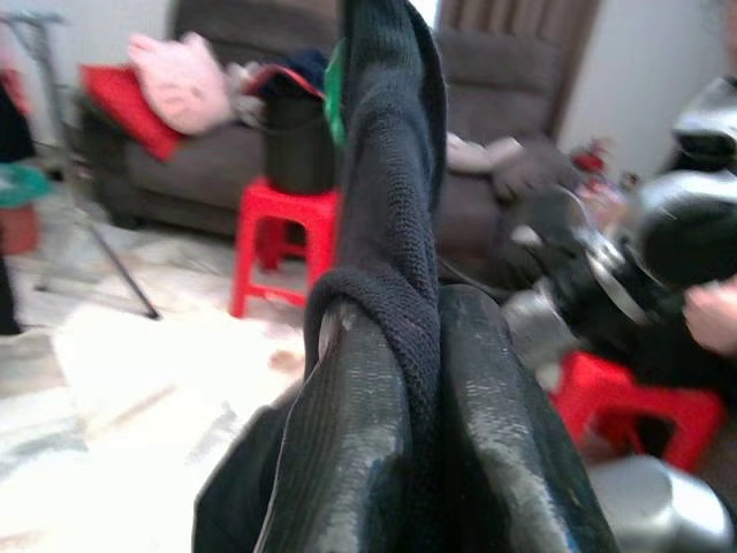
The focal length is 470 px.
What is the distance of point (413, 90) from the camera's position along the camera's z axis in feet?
0.369

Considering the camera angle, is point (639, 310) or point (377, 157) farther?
point (639, 310)

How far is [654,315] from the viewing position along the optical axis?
12.90 inches

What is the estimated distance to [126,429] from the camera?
1096 mm

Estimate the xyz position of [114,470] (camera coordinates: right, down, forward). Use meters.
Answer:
(-0.561, 0.431, 1.004)

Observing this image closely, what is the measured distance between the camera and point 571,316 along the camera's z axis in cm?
36.3

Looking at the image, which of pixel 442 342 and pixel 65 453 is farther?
pixel 65 453

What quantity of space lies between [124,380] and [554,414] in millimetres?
1369

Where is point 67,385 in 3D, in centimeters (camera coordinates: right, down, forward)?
(-77.9, 28.7, 117.9)

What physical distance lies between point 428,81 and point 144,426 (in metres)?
1.206

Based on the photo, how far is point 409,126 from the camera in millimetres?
100

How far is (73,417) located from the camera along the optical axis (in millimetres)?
1100

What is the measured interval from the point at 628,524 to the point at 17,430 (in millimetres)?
1238

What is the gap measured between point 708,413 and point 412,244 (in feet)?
3.618

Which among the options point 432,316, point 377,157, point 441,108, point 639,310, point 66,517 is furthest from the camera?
point 66,517

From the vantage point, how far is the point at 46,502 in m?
0.927

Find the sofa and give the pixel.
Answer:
[196,139]

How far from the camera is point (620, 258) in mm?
328
